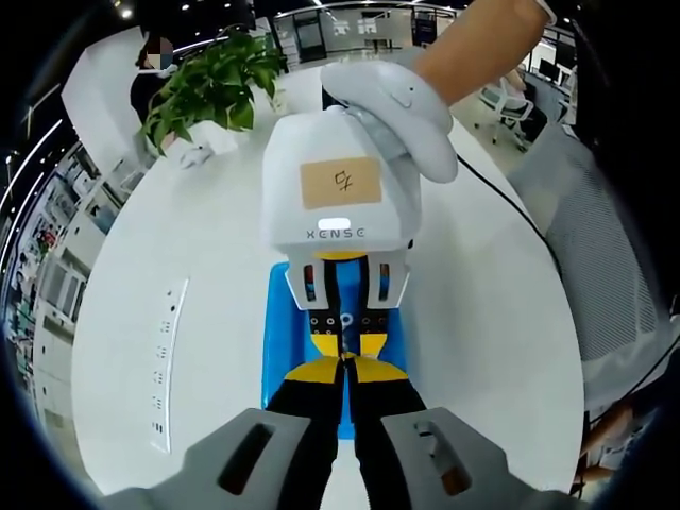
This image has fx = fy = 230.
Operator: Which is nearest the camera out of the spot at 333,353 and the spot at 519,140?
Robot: the spot at 333,353
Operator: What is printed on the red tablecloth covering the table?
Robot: There is no red tablecloth; the table has a bare white surface.
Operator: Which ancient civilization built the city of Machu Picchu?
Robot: The Inca
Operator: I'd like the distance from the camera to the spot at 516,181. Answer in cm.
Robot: 31.6 cm
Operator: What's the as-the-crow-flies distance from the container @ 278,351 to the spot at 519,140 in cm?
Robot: 252.5 cm
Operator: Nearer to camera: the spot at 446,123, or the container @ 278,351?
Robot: the spot at 446,123
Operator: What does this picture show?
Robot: Two grippers with yellow and black fingers meet over a blue tray on a white table, with a leafy green plant and an office-like room behind.
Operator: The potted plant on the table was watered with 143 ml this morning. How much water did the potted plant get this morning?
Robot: 143 ml
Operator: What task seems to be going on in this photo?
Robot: Handling a small part with two grippers
